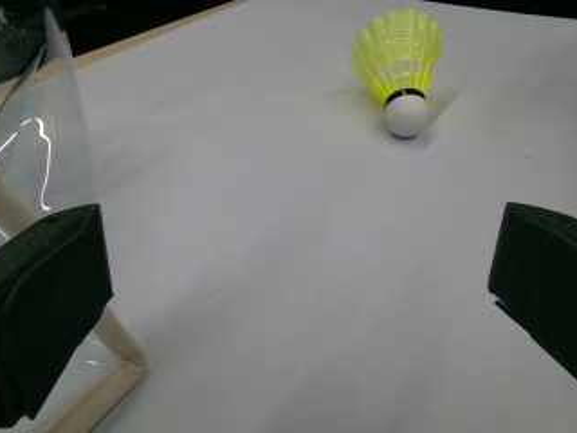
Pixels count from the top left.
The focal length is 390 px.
distance from the surface at <457, 71> to the surface at <410, 204> = 0.187 m
the surface at <202, 44>/the surface at <457, 71> farther from lens = The surface at <202, 44>
closer: the surface at <271, 221> or the surface at <85, 412> = The surface at <85, 412>
viewer distance to the surface at <392, 365> = 0.147 m
the surface at <410, 204> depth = 0.213 m
camera-to-surface at <202, 195> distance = 0.221 m
